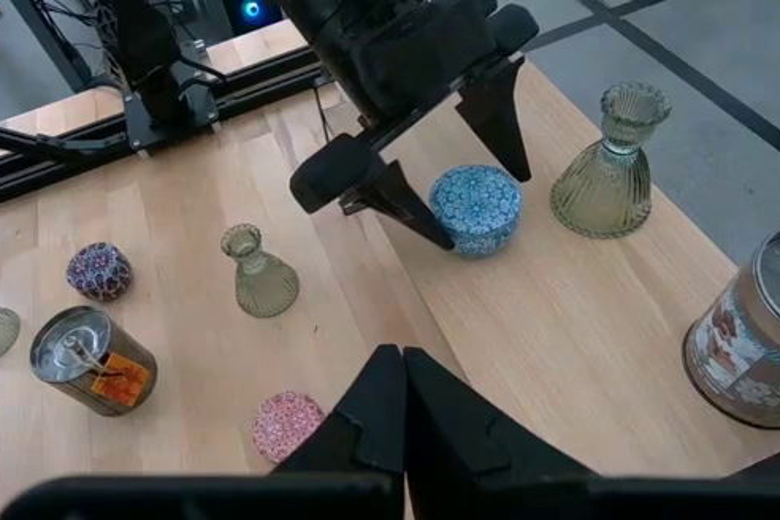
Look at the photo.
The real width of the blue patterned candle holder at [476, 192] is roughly 2 in.
